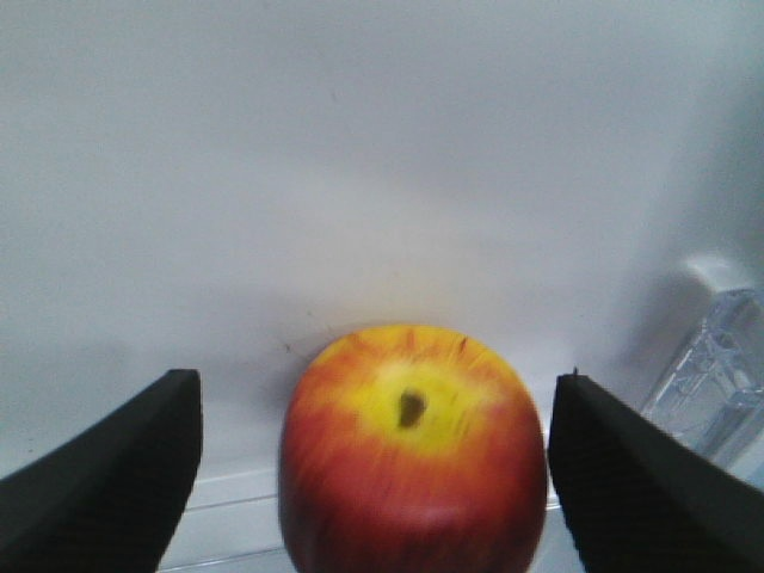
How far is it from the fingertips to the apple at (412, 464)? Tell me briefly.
From the end effector fingertips to the apple at (412, 464) it is 0.5 in.
